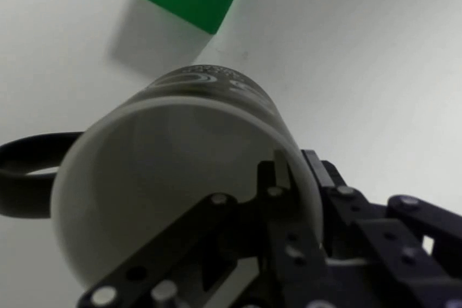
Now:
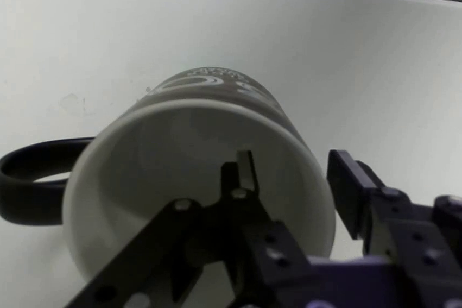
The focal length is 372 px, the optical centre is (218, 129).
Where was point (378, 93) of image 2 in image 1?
[367, 1]
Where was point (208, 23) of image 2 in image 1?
out of view
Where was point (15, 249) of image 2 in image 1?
out of view
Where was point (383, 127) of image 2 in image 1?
[361, 36]
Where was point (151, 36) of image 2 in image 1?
out of view
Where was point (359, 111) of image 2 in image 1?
[344, 14]
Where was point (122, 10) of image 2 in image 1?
out of view
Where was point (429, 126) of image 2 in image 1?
[400, 47]
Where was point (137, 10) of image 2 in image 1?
out of view
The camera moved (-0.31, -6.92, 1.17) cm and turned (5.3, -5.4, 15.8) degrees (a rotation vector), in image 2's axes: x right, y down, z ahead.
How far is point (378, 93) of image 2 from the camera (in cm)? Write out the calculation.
Same point in image 1: (367, 1)
Lens distortion: small
Corrected for the turn = (367, 1) rotated by (-5.3, 5.4, -15.8) degrees = (366, -6)
Parallax in y = -6 − 93 = -99 px
Pixels from centre = -6 − 129 = -135 px
Depth = (focal length × move down − pixels from centre × move ahead) ÷ parallax = (372 × (-6.92) − (-135) × 1.17) ÷ (-99) = (-2574.24 − (-157.95)) ÷ (-99) = -2416.29 ÷ (-99) = 24.4 cm
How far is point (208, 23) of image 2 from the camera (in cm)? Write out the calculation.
Same point in image 1: out of view, so can't triangulate
Depth ≈ 23.7 cm
